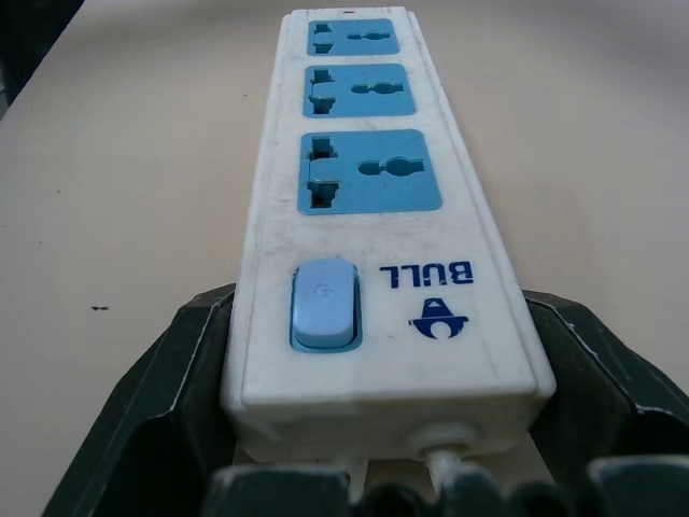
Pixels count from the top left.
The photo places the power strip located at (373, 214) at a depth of 3.6 inches.
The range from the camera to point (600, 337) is 2.6 inches.
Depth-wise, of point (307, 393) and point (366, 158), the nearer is point (307, 393).
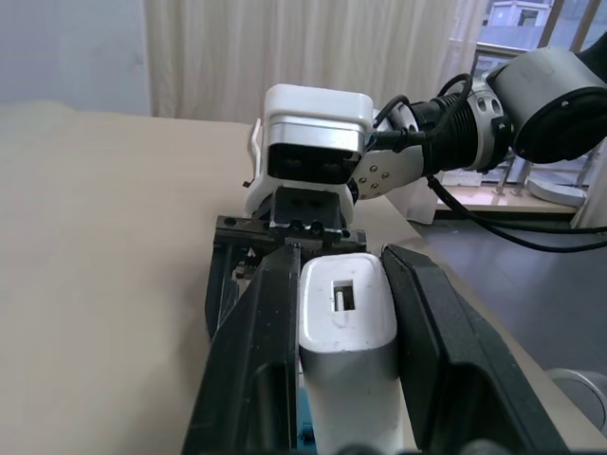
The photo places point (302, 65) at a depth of 50.0 inches.
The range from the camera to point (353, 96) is 6.0 inches.
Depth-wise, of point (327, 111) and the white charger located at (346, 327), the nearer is the white charger located at (346, 327).
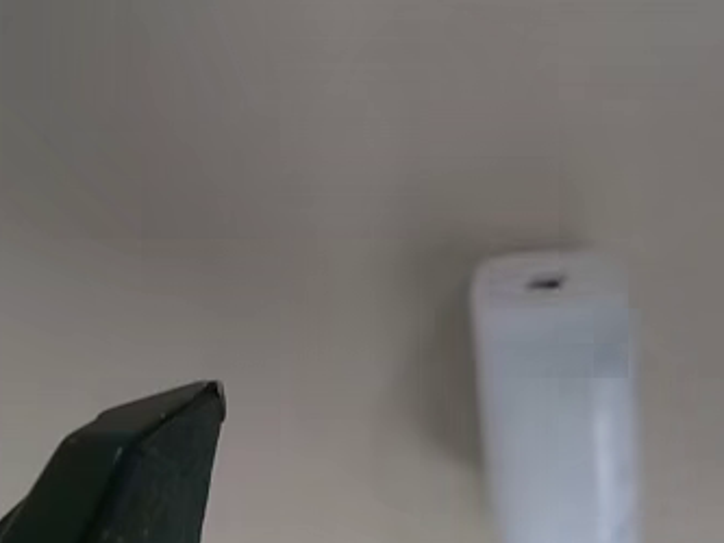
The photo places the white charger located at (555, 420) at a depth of 4.9 inches.
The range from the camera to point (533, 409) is 4.9 inches.
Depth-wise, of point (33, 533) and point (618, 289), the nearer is point (33, 533).
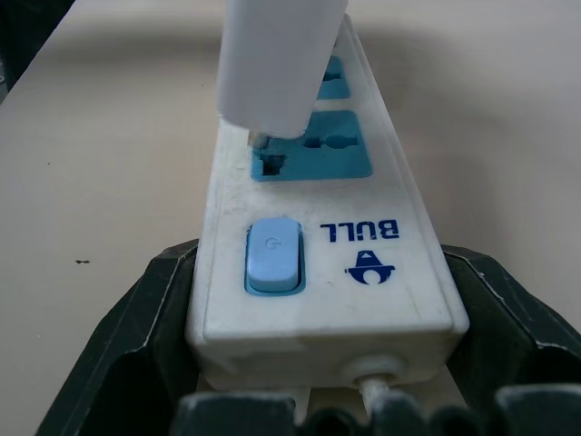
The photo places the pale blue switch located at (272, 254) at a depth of 2.9 inches.
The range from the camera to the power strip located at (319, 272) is 2.9 inches.
